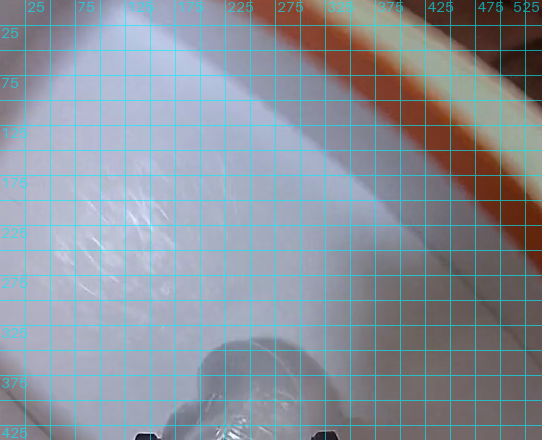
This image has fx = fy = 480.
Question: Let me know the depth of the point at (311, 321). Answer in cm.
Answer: 13.8 centimetres

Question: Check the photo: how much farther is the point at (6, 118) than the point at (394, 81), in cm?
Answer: 5.9 centimetres

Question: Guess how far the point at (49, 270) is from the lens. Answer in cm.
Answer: 14.2 centimetres

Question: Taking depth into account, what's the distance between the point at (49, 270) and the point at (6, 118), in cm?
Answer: 5.6 centimetres

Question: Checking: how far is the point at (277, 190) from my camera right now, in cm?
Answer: 14.1 centimetres

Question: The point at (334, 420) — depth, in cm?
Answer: 13.5 centimetres

